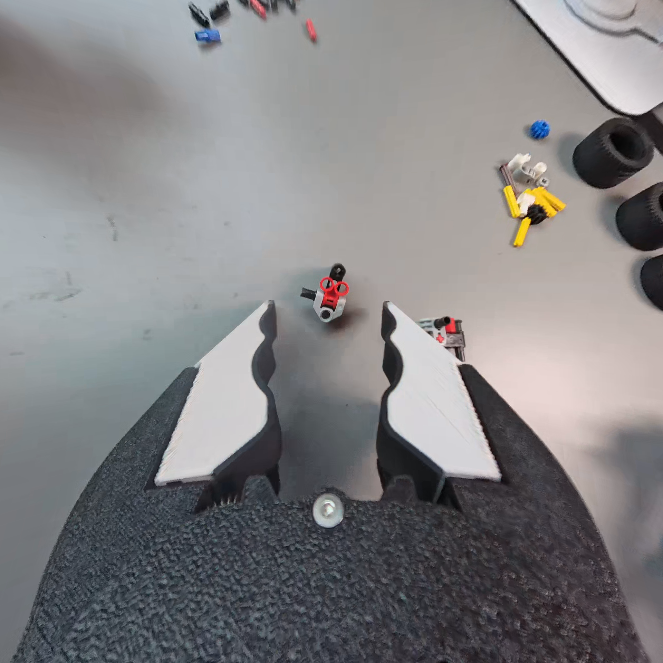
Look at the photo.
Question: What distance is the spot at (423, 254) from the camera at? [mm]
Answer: 178 mm.

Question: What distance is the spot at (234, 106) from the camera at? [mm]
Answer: 181 mm.

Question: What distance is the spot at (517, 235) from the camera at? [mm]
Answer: 189 mm.

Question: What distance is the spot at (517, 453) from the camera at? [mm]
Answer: 66 mm.

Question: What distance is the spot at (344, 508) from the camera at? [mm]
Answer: 52 mm.

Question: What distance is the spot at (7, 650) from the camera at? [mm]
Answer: 109 mm.

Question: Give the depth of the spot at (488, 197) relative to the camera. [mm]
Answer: 196 mm.

